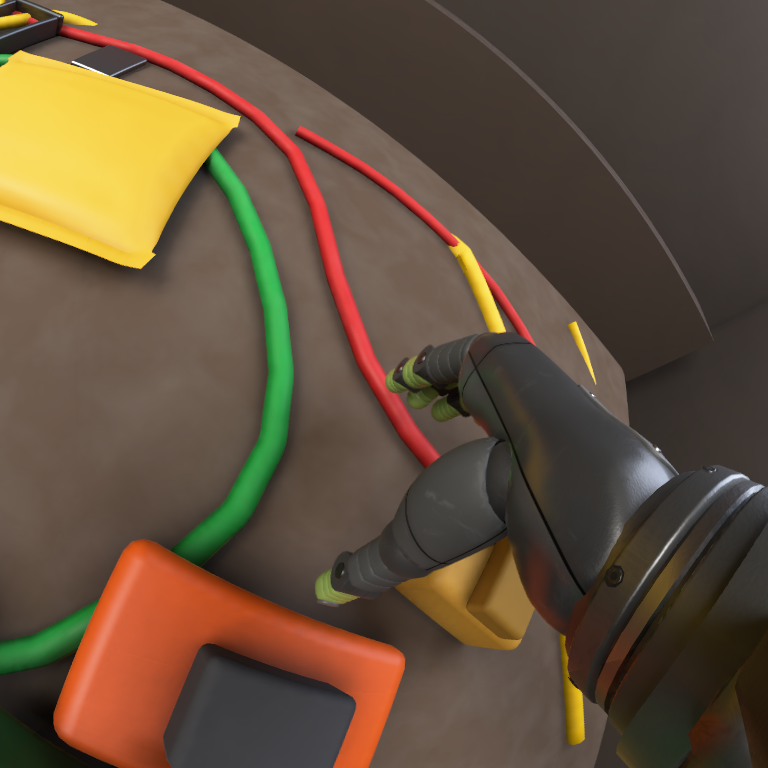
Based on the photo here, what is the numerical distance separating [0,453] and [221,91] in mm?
358

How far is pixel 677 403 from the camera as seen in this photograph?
1528mm

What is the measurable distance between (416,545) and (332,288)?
0.209 metres

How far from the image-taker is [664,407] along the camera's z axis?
62.49 inches

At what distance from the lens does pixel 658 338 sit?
1.364 meters

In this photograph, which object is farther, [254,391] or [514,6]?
[514,6]

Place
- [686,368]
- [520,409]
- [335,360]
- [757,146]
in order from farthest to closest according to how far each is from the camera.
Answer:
1. [686,368]
2. [757,146]
3. [335,360]
4. [520,409]

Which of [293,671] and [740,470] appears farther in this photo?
[740,470]

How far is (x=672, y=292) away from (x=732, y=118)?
0.779m

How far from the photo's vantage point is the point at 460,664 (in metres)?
0.222

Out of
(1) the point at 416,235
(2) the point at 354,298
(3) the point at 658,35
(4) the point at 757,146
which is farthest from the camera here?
(4) the point at 757,146

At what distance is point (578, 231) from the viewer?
118.0 centimetres

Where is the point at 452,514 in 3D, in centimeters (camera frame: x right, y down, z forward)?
(1.8, 3.4, 9.7)

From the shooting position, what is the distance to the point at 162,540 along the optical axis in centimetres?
16.0

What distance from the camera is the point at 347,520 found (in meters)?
0.222

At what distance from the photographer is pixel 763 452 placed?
101.5 centimetres

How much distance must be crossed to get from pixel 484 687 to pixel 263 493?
21.8cm

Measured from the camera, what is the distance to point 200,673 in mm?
93

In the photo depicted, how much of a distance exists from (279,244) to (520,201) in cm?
117.4

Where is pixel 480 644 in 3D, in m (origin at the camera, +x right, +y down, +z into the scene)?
(0.062, 0.167, 0.209)

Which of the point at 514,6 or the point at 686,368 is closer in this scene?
the point at 514,6

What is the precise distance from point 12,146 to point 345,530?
33.0cm

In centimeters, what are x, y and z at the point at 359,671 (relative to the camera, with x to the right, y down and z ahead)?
(-1.1, 12.7, 14.1)
